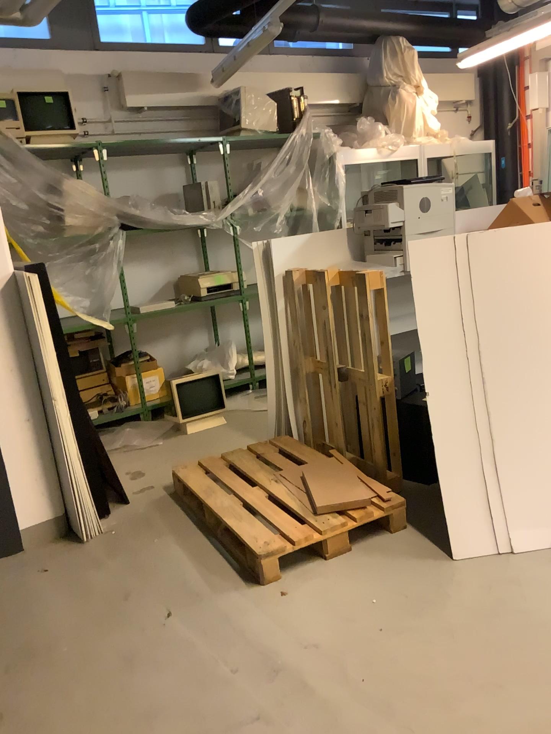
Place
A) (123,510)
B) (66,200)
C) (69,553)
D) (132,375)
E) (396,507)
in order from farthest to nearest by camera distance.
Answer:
1. (132,375)
2. (66,200)
3. (123,510)
4. (69,553)
5. (396,507)

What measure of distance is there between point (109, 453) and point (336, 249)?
213 cm

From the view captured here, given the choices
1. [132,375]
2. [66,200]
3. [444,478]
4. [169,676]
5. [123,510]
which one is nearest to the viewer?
[169,676]

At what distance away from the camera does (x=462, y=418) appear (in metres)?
2.69

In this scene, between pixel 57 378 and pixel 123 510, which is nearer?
pixel 57 378

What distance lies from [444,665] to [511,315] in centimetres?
145

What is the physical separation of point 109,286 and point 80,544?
7.19 ft

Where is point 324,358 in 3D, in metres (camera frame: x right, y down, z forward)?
(0.30, 0.00, 3.61)

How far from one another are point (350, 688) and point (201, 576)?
0.94 metres

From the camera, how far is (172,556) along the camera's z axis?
9.57 ft

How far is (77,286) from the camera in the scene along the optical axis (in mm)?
4520

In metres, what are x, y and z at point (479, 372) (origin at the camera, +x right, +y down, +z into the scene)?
(0.91, 0.06, 2.70)

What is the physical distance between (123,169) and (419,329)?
3.05 meters

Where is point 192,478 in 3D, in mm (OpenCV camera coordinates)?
(-459, 673, 3416)

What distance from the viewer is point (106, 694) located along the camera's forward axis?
211cm

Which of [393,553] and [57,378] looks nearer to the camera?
[393,553]

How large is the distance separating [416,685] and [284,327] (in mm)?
2296

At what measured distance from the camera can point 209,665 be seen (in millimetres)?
2174

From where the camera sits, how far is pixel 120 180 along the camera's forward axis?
4.72 m

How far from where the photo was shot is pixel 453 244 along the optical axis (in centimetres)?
268

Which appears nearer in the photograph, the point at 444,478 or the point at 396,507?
the point at 444,478

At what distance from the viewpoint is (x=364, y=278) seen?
3.05m

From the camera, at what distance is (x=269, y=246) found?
377cm
